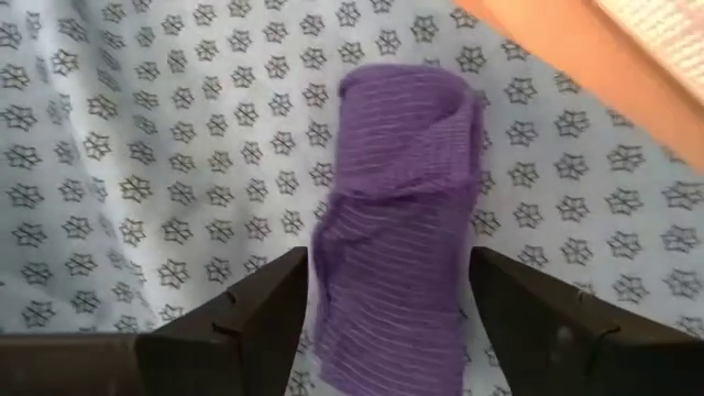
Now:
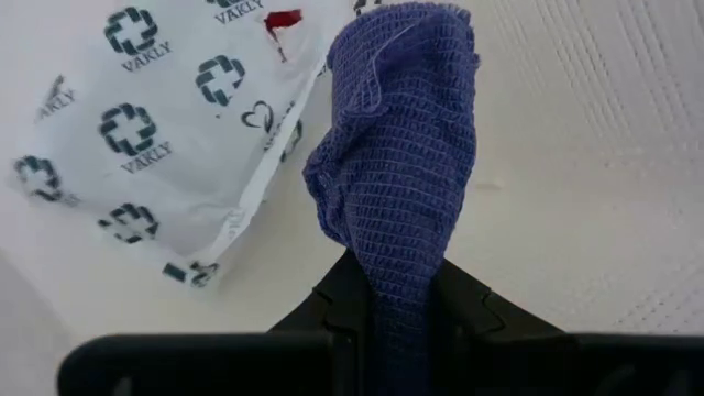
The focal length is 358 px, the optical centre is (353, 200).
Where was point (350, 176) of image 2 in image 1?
moved
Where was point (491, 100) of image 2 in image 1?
out of view
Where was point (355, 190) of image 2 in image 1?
moved
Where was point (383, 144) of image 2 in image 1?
moved
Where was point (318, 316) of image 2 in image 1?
on the gripper
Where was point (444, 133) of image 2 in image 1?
moved
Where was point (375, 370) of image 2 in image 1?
moved
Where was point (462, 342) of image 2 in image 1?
on the gripper
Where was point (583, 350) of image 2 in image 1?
on the gripper
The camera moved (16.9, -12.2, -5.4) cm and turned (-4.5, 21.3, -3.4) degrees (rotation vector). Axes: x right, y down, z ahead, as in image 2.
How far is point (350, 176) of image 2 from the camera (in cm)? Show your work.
Match in image 1: it moved, so can't triangulate
Depth by eye ≈ 8.9 cm
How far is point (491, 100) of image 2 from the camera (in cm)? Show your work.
Match in image 1: out of view, so can't triangulate
Depth by eye ≈ 24.0 cm
